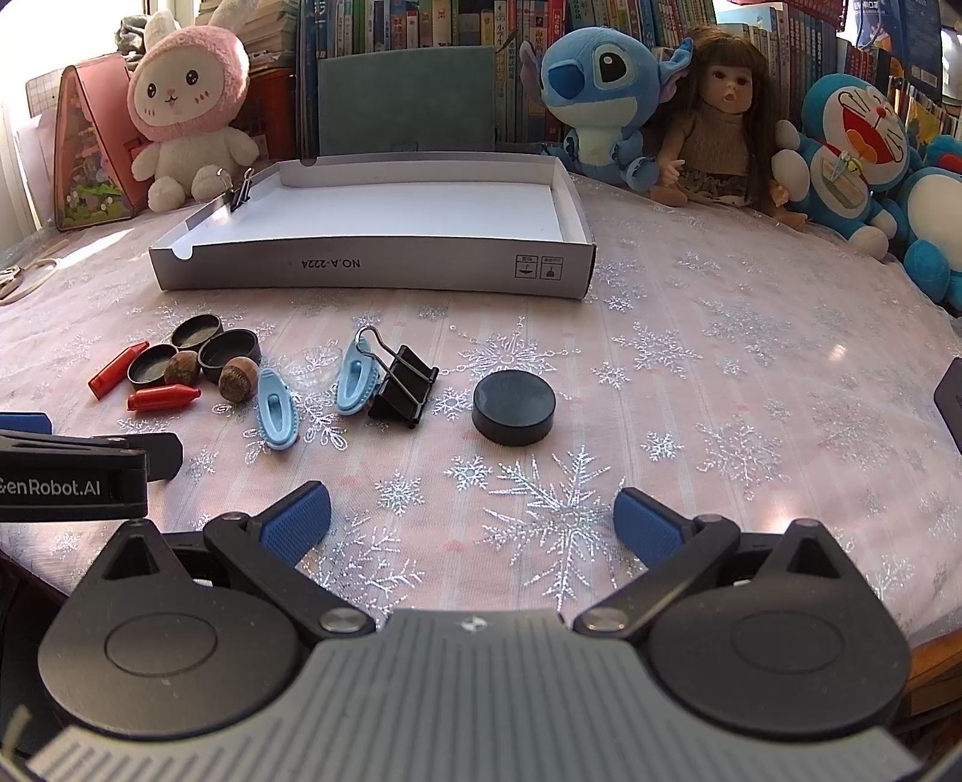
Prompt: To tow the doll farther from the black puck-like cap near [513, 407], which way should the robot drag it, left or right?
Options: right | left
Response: right

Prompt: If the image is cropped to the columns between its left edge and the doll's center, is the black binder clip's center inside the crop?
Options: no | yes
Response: yes

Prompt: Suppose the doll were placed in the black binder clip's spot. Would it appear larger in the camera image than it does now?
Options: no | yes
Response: yes

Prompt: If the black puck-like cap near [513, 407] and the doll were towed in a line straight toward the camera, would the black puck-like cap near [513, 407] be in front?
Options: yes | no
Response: yes

